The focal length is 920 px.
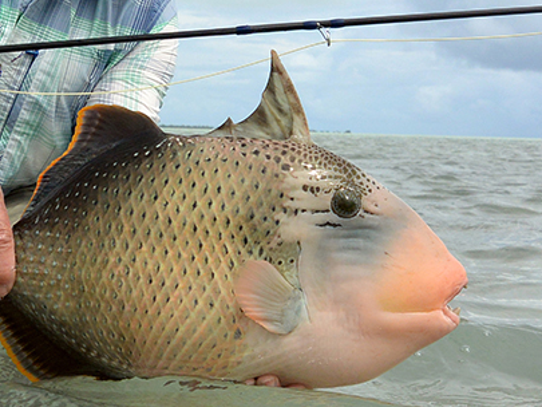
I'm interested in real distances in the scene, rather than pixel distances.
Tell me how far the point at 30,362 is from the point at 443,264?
1.00m

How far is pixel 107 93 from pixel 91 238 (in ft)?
3.52

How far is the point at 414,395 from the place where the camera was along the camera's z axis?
274 cm

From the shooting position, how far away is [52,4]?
298 cm

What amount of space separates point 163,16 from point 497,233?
388 centimetres

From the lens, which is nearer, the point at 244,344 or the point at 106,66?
the point at 244,344

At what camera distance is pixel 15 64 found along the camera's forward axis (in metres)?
2.91

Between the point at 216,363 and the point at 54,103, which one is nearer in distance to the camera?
the point at 216,363

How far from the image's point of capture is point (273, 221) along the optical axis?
7.04ft

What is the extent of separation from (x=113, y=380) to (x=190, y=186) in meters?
0.55

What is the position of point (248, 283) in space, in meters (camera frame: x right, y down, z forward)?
(-0.06, 0.18, 2.09)

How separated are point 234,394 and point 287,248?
42 cm

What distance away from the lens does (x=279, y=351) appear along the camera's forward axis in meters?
2.16

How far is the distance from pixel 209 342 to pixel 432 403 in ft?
2.67

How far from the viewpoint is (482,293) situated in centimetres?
448

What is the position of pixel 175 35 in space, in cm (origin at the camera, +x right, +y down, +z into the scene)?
(-30, -52, 283)

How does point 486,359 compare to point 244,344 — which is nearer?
point 244,344

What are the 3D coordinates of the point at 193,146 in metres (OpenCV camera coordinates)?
(-0.18, -0.13, 2.15)

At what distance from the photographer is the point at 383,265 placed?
7.11 feet

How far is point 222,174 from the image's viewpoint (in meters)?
2.13

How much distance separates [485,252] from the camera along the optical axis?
226 inches
